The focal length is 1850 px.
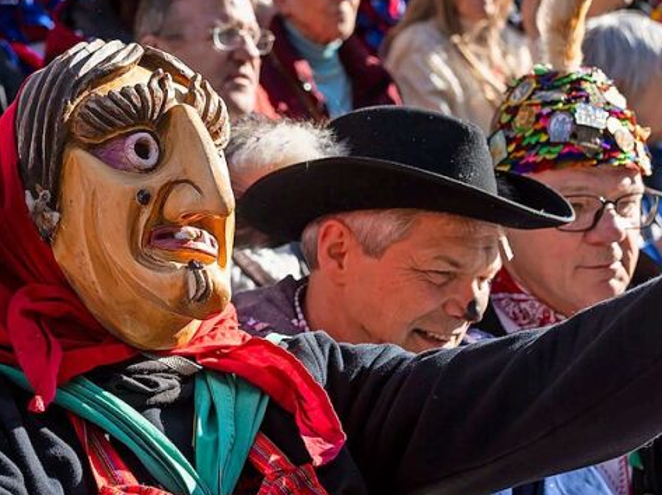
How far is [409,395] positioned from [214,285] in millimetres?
308

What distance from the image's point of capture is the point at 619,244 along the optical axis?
3.44 meters

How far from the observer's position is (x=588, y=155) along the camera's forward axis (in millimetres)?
3469

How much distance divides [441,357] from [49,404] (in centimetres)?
52

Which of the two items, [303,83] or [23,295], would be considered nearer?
[23,295]

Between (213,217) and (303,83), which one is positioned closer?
(213,217)

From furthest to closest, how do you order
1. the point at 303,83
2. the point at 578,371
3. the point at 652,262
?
the point at 303,83, the point at 652,262, the point at 578,371

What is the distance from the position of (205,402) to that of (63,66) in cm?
44

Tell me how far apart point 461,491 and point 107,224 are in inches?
22.1

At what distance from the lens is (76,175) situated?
222cm

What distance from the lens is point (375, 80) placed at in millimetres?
5788

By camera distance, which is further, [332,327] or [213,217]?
[332,327]

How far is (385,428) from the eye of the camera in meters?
2.37

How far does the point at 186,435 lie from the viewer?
221 centimetres

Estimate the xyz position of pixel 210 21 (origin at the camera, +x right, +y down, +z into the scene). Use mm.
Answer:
(-289, -543, 4450)

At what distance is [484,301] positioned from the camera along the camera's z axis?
119 inches

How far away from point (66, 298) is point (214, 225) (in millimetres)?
202

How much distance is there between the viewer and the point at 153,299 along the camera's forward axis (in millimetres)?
2200

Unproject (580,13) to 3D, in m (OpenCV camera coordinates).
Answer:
(0.60, -0.56, 4.49)

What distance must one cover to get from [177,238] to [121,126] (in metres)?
0.15

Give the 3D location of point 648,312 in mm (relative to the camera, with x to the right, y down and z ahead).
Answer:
(359, 74, 2104)

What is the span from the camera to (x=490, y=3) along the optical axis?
5599 millimetres

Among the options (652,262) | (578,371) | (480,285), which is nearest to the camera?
(578,371)
